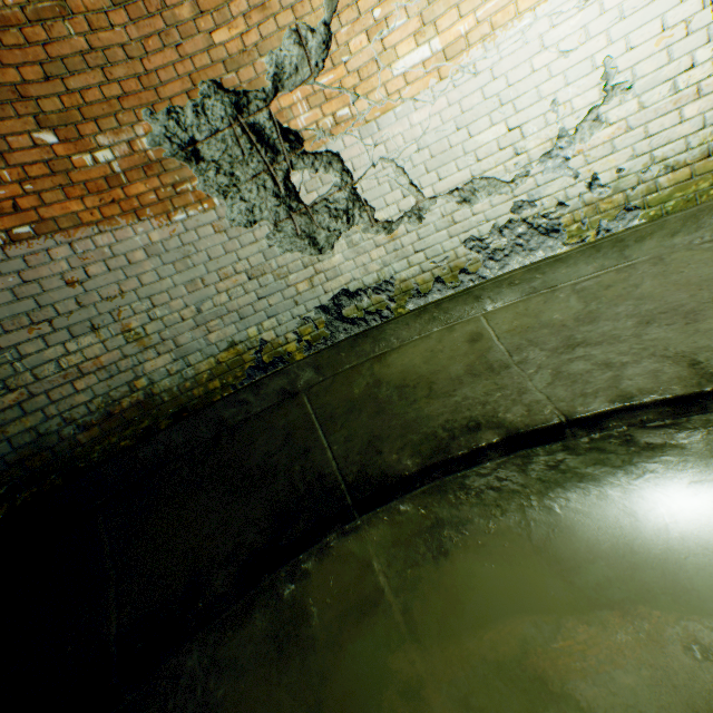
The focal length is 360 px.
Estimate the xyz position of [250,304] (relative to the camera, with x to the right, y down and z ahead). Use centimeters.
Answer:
(-95, -46, 318)

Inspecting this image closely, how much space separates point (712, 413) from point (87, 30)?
4.42 meters

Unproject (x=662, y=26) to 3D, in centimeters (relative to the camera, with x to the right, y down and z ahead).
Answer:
(192, -207, 224)

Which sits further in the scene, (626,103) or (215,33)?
(215,33)

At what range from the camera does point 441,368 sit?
2.84m

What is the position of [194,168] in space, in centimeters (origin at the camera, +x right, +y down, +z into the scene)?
(-133, -154, 292)

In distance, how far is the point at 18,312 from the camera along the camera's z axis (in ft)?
8.20

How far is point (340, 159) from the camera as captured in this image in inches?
118

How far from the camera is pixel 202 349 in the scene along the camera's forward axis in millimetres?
3090

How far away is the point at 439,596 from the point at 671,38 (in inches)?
137

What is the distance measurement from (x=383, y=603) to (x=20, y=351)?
2871 millimetres

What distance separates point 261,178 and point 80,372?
2.09 m

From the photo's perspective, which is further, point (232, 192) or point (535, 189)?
point (232, 192)

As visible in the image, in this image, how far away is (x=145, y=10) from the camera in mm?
2539

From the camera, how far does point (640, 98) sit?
7.89 feet

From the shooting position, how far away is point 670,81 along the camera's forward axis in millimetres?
2318

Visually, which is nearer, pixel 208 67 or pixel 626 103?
pixel 626 103

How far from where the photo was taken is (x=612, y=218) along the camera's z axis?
271 cm

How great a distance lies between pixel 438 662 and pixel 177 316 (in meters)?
2.88

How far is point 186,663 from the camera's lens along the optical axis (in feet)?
5.15

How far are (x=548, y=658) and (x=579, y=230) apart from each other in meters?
2.84
